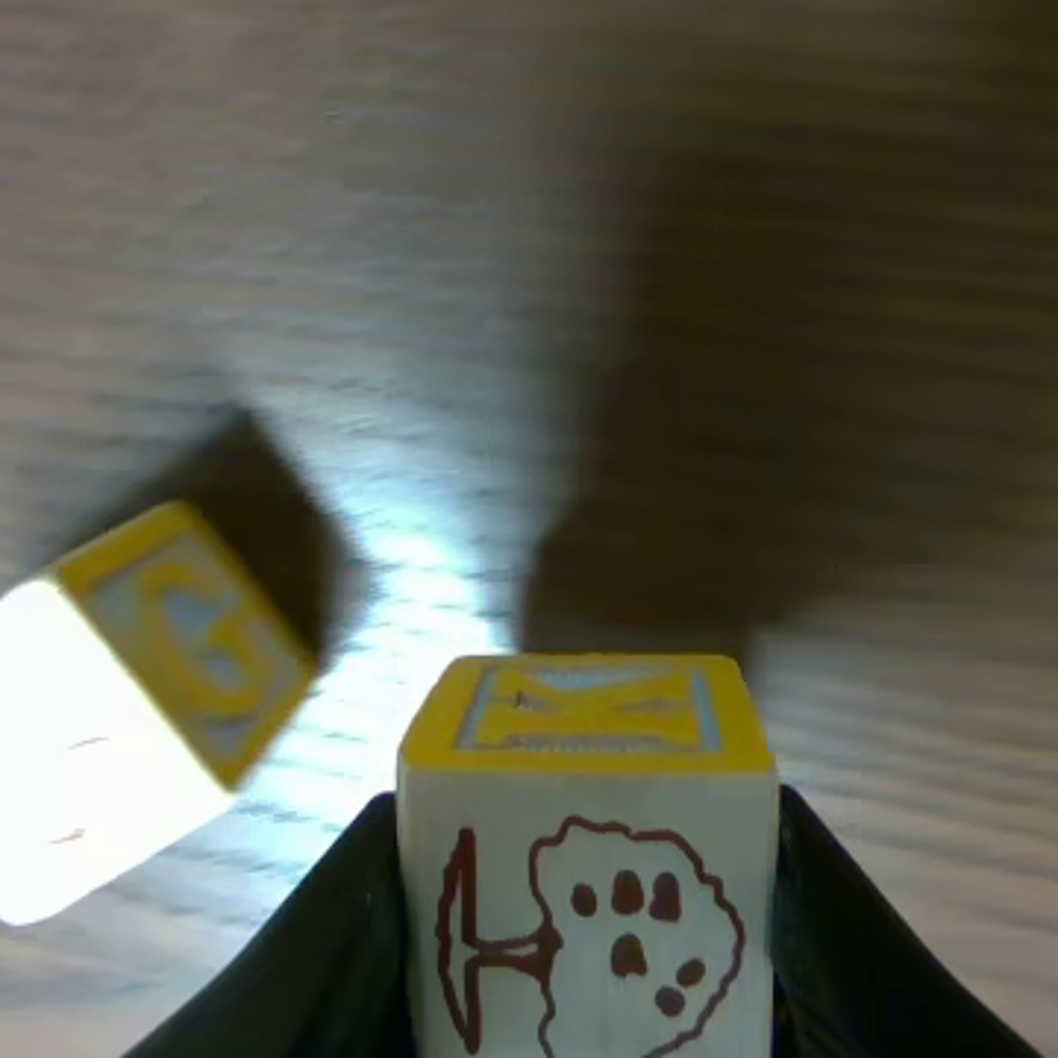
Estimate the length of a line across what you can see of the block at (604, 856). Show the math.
True size: about 3.0 cm
Edges: (401, 856), (774, 856)
Size in the image = 774 - 401 = 373 px
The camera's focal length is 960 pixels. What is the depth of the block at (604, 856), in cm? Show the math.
Distance = focal length * true size / size in the image = 960 * 3.0 / 373 = 7.7 cm
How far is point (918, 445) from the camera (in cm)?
10.9
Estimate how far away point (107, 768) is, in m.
0.099
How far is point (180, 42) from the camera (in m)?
0.104
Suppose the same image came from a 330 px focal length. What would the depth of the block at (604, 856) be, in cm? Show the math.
Distance = focal length * true size / size in the image = 330 * 3.0 / 373 = 2.7 cm
